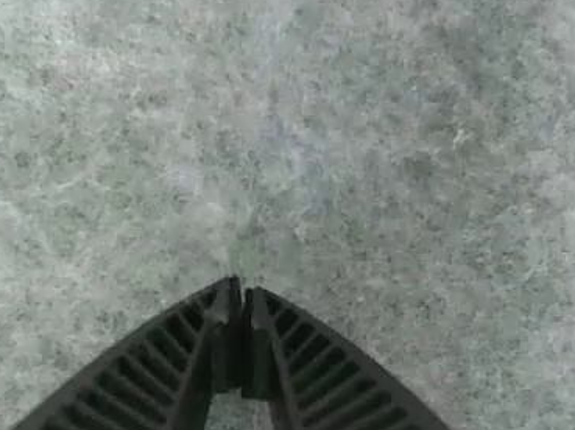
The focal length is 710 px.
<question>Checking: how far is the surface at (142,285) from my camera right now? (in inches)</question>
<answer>5.2 inches.</answer>
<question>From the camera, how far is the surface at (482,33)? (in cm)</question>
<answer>14.0 centimeters.</answer>
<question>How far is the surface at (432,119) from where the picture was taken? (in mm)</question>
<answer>138 millimeters.</answer>
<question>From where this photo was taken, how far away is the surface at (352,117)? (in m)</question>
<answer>0.137 meters.</answer>
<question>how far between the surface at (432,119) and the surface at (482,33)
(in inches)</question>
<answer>0.8 inches.</answer>
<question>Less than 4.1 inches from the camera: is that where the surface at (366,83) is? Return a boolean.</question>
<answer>False</answer>
